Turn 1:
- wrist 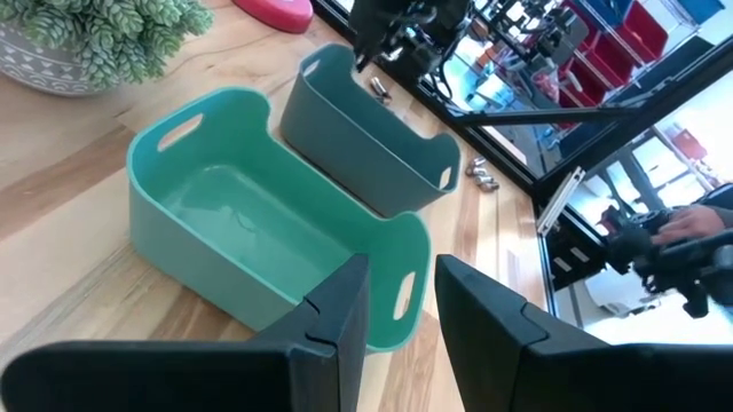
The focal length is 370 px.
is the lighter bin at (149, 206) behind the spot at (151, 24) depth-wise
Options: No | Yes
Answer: No
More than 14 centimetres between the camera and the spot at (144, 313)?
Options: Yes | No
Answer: Yes
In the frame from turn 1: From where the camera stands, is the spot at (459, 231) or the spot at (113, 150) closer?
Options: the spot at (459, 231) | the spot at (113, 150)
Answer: the spot at (113, 150)
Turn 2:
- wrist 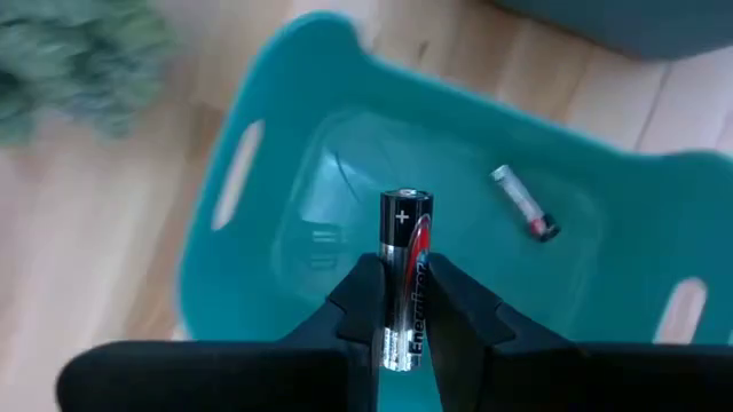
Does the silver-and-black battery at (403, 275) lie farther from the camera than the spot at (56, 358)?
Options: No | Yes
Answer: No
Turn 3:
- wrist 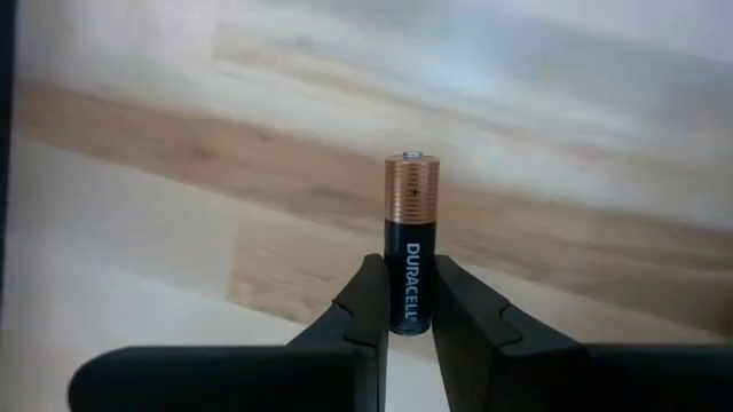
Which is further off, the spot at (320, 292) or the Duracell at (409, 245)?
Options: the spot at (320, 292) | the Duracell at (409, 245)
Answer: the spot at (320, 292)
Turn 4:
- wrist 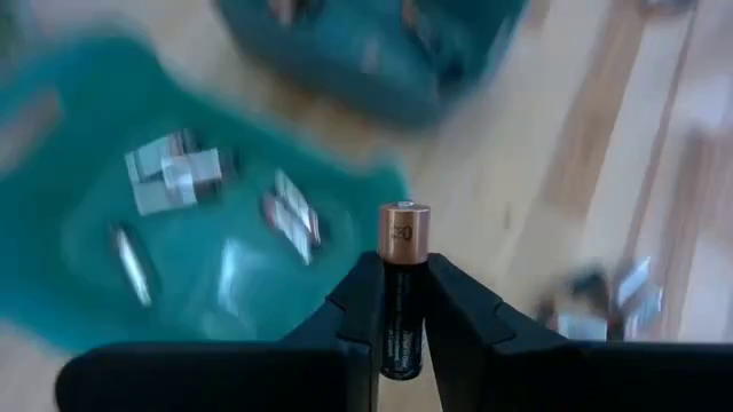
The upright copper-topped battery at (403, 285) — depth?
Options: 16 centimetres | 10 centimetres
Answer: 10 centimetres
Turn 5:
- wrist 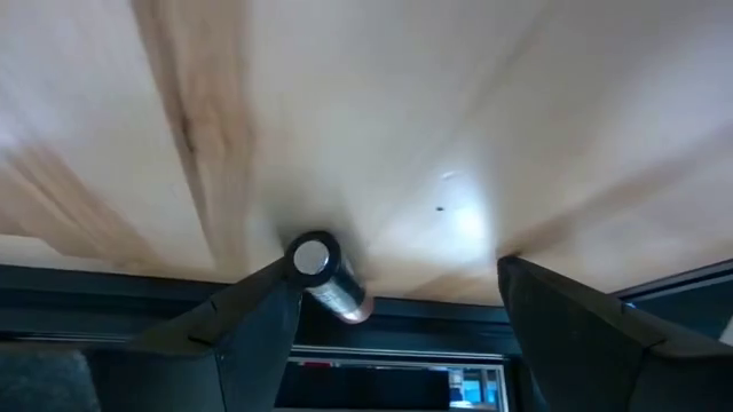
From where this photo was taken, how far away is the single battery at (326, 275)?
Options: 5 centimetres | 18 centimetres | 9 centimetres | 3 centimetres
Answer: 9 centimetres
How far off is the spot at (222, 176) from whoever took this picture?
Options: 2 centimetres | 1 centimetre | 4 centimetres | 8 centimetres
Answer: 8 centimetres
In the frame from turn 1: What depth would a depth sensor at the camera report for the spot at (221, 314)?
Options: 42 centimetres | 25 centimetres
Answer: 25 centimetres
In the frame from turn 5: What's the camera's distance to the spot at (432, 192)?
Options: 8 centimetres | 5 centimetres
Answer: 8 centimetres
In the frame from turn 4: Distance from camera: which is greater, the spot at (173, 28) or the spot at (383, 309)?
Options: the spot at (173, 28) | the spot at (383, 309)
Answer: the spot at (173, 28)
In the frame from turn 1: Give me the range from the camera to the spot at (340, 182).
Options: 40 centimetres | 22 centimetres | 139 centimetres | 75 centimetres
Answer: 40 centimetres
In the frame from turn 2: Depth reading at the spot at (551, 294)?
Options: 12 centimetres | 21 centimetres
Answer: 21 centimetres
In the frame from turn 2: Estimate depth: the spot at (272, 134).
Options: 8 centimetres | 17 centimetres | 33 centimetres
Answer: 17 centimetres
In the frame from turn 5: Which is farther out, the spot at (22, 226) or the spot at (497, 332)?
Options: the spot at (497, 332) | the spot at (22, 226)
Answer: the spot at (497, 332)
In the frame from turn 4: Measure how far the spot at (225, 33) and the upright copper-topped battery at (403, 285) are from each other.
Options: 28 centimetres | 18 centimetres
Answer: 28 centimetres
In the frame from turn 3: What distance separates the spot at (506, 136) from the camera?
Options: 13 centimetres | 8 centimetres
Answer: 13 centimetres
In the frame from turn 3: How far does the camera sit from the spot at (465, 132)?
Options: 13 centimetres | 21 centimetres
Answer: 13 centimetres
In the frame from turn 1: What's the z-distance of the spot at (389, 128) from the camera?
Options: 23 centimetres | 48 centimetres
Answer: 48 centimetres
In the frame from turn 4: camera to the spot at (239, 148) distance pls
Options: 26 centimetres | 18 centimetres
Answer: 26 centimetres
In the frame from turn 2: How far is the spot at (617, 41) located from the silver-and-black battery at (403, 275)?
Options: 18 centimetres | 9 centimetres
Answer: 18 centimetres
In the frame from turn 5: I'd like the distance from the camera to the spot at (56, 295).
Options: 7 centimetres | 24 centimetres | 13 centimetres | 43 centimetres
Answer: 13 centimetres
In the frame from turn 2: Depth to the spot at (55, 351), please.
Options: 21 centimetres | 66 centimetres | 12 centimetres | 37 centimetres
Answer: 21 centimetres
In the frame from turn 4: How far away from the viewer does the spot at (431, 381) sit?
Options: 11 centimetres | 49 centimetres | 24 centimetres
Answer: 24 centimetres
